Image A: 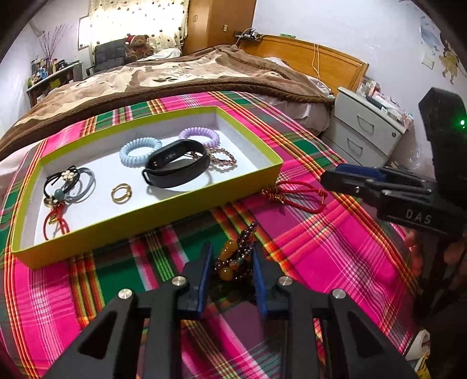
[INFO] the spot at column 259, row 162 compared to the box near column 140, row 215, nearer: box near column 140, row 215
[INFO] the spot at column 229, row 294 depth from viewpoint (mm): 114
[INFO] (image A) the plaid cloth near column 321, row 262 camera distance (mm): 137
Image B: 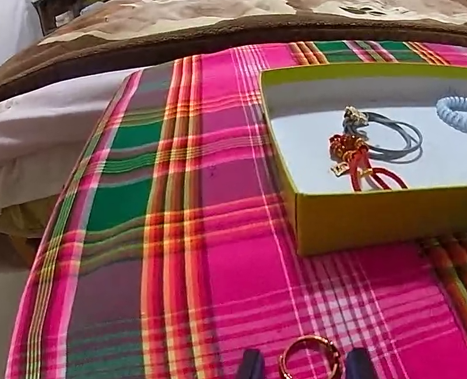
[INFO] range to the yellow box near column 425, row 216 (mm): 139
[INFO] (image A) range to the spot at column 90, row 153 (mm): 181
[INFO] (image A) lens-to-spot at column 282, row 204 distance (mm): 175
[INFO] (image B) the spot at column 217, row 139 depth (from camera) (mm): 244
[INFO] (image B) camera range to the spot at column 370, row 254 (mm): 149
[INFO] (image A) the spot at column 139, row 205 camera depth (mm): 149
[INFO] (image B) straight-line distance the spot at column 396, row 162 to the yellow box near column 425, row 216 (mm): 65
